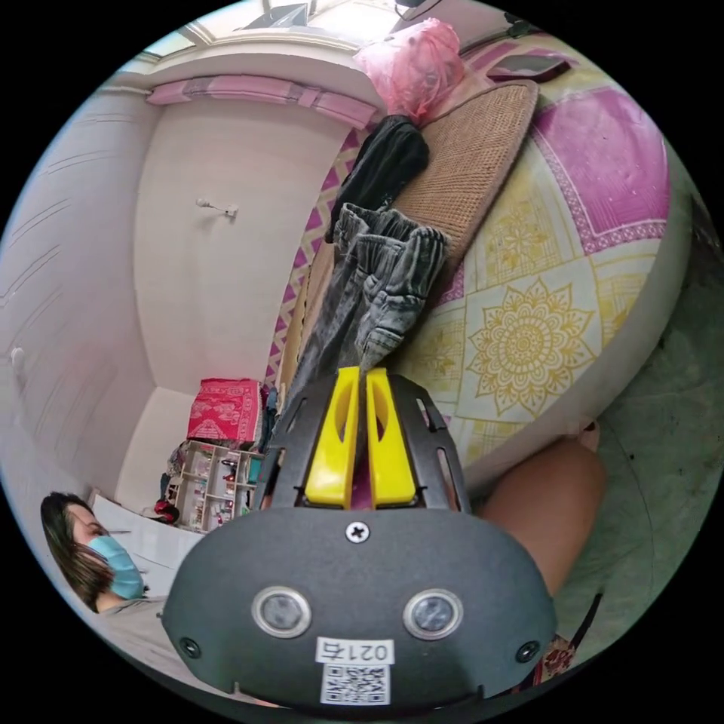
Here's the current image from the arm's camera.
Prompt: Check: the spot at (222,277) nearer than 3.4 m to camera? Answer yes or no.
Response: yes

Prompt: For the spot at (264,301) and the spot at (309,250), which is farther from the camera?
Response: The spot at (264,301) sits farther back.

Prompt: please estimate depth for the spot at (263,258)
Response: I'd estimate 2.22 m.

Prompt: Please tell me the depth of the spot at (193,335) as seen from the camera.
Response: That's 2.69 m.

